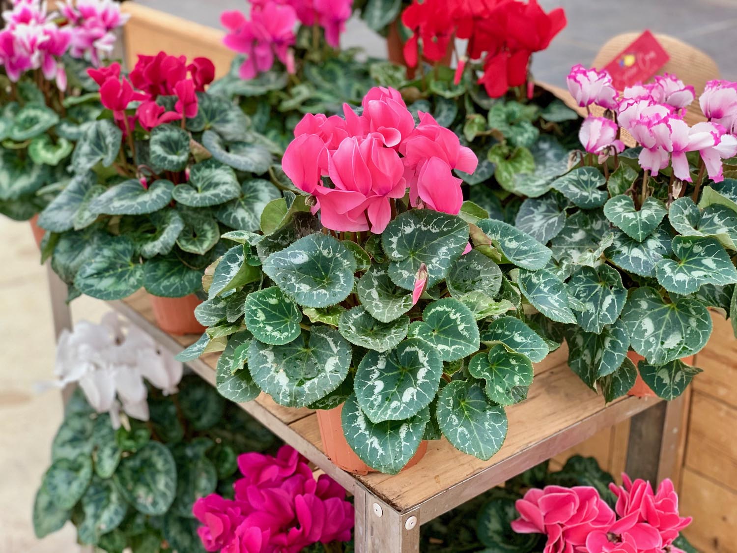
How far from the camera would you say the cluster of pink blooms at (376, 162) is? I need it in m. Roughly is fine. -> 1.2 metres.
How far from the camera would you say the terracotta pot at (343, 447) is? I need it in m. Roughly is fine. -> 1.3 metres.
How far from the camera would you say the pink cyclamen flower at (592, 87) is? I need it in m. Roughly is fine. -> 1.4 metres.
How far from the camera would you say the heart-shaped leaf at (300, 366) is? I need it in m. Roughly is fine. -> 1.3 metres.
How far from the camera would you say the point at (648, 63) is? I need it in m. Roughly is fine. -> 1.8 metres.
How far from the camera would you say the point at (718, 239) is? I need it in m. Roughly is fine. -> 1.3 metres.
Estimate the distance from the camera to the point at (712, 149). I need it in m. Roughly is fine. -> 1.3 metres.
Camera-to-point at (44, 127) range? I need it in m. Roughly is fine. -> 1.9 metres.
